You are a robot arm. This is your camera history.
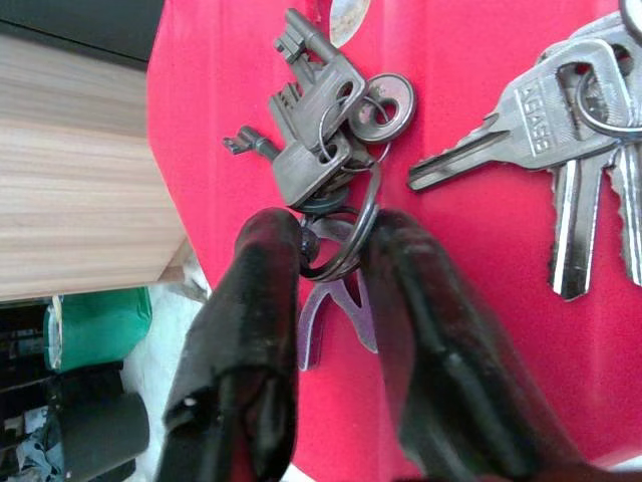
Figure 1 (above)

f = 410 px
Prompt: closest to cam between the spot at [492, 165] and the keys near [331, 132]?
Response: spot at [492, 165]

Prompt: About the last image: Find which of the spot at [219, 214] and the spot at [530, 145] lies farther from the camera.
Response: spot at [219, 214]

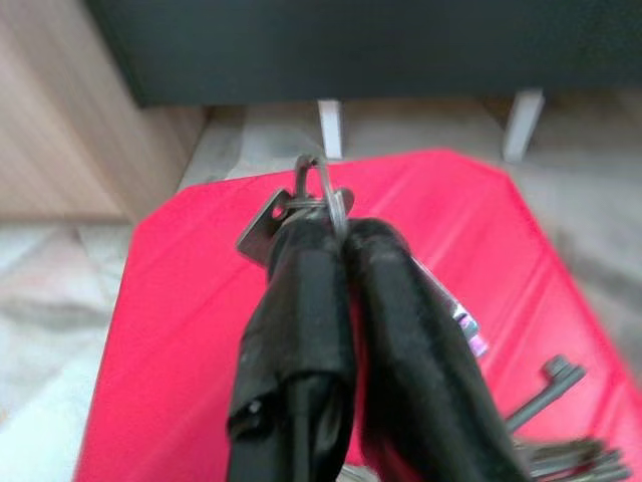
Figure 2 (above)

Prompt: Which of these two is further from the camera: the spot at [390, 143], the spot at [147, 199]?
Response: spot at [390, 143]

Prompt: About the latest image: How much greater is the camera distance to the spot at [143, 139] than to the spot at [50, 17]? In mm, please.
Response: 224

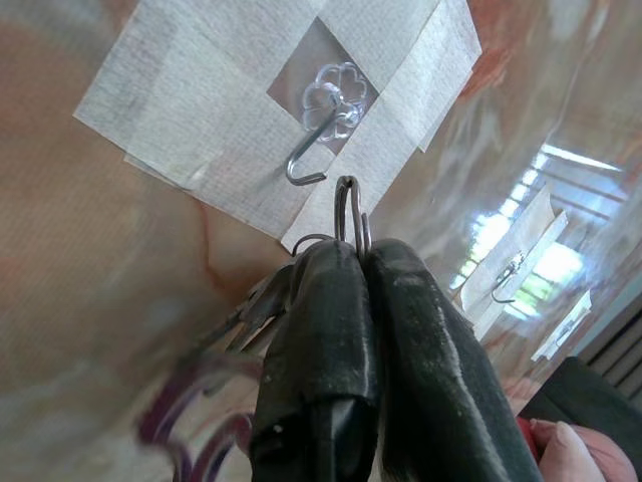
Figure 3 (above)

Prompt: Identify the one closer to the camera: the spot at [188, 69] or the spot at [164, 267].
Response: spot at [188, 69]

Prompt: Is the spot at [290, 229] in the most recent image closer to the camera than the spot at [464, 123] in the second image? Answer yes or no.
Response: yes

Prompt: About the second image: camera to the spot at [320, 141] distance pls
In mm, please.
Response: 1015

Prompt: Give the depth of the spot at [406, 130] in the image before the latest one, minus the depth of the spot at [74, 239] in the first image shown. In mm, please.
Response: 168

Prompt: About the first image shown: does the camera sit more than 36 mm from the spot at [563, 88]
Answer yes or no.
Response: yes

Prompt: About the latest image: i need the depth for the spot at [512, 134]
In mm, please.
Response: 186

